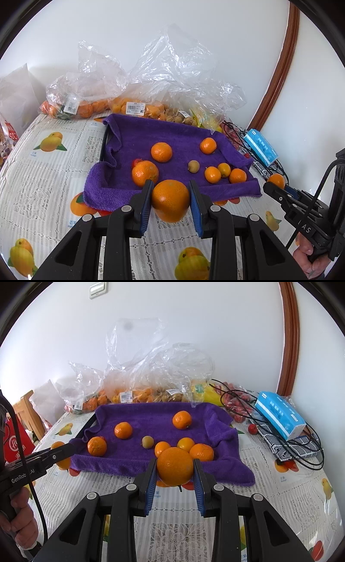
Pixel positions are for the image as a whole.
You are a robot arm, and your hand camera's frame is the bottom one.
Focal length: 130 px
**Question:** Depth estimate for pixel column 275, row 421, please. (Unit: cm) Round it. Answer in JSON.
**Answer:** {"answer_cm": 28}

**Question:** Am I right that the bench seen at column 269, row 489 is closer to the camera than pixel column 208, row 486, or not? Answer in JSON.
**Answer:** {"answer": false}

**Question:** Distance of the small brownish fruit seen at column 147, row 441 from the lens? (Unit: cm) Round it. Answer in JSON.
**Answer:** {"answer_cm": 26}

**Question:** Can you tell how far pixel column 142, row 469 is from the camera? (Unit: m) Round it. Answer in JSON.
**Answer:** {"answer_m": 0.20}

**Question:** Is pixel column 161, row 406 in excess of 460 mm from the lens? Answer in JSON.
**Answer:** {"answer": false}

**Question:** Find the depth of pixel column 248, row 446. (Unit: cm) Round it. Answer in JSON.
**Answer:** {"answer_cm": 26}

